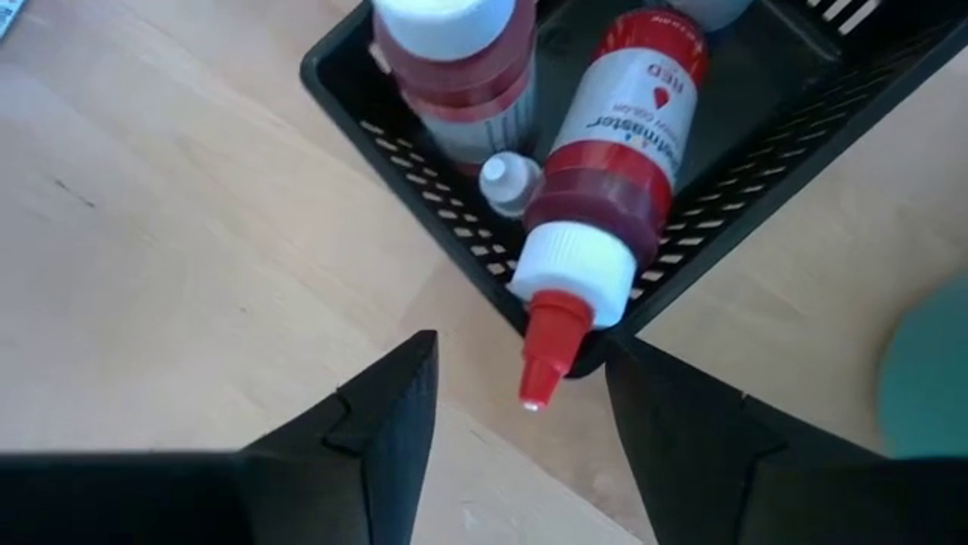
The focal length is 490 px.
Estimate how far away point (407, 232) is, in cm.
18.1
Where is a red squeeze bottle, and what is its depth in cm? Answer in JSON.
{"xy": [596, 212], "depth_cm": 11.6}
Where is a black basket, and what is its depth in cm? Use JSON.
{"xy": [822, 61], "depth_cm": 16.7}
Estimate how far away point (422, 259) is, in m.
0.179
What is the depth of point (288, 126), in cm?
18.9
